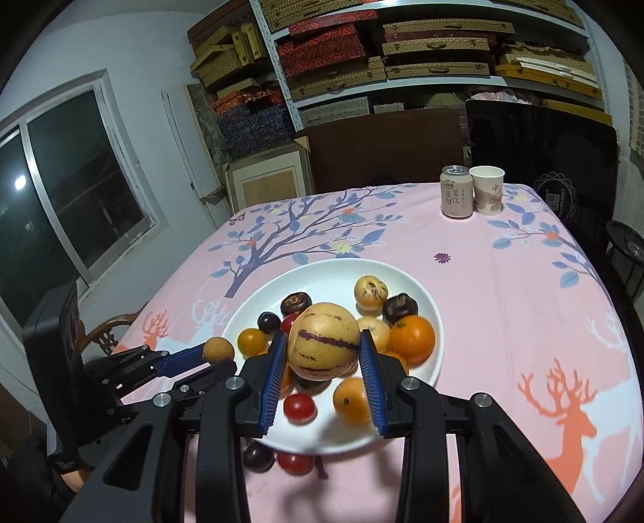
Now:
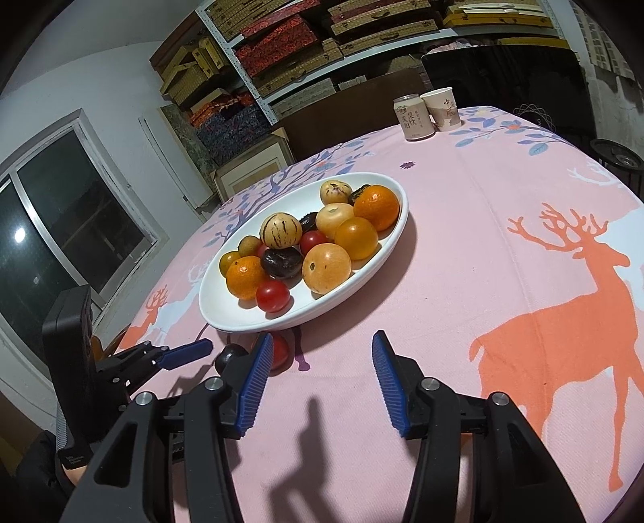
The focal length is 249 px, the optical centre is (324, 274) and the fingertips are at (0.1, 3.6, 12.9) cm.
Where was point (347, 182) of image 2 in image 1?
[385, 283]
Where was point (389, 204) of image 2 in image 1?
[427, 346]
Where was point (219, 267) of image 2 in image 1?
[237, 343]
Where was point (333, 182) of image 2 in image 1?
[372, 281]
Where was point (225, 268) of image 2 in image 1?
[244, 346]
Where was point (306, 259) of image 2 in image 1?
[340, 388]
